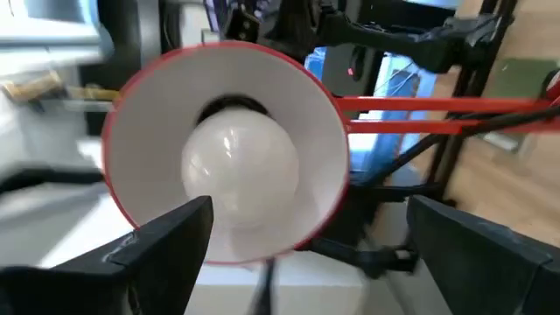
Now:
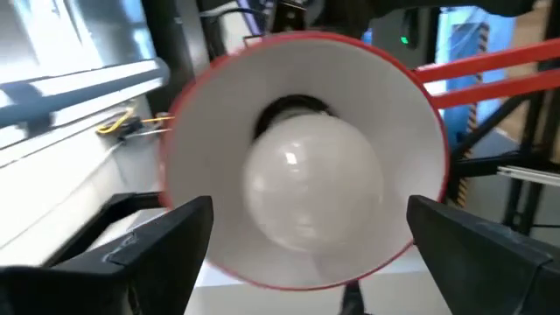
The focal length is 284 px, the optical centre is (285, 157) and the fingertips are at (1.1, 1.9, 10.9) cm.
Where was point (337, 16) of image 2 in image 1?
[287, 35]
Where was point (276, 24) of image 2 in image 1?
[231, 29]
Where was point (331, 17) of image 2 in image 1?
[282, 34]
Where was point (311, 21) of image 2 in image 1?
[263, 34]
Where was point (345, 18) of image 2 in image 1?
[294, 39]
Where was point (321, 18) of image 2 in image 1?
[272, 34]
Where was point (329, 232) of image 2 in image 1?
[250, 212]
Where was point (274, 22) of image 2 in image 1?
[229, 27]
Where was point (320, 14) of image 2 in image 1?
[272, 30]
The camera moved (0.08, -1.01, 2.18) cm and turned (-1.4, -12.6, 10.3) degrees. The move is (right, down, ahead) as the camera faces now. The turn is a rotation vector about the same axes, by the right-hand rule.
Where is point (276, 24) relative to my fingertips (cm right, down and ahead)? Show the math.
Same point in image 1: (231, 29)
Lens distortion: small
Without the rotation = (231, 29) rotated by (1.4, 12.6, -10.3) degrees = (271, 30)
Parallax in y = 30 - 24 = 6 px, too small to triangulate
Depth by eye: about 30.4 cm
Right of the camera: about -1.0 cm
Down from the camera: about -14.4 cm
From the fingertips = (right, down, depth) - fingertips = (-1.0, -14.4, 30.4) - (1.1, 1.9, 10.9) = (-2.1, -16.3, 19.5) cm
If I closed now, would that point be between the fingertips? no
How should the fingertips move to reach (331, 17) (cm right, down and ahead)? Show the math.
Same point in image 1: (282, 34)
Lens distortion: small
Without the rotation = (282, 34) rotated by (1.4, 12.6, -10.3) degrees = (322, 21)
Parallax in x = 322 - 331 = -9 px, too small to triangulate
Depth by eye: about 25.4 cm
Right of the camera: about 4.1 cm
Down from the camera: about -12.7 cm
From the fingertips = (right, down, depth) - fingertips = (4.1, -12.7, 25.4) - (1.1, 1.9, 10.9) = (3.0, -14.6, 14.5) cm
If I closed now, would that point be between the fingertips? no
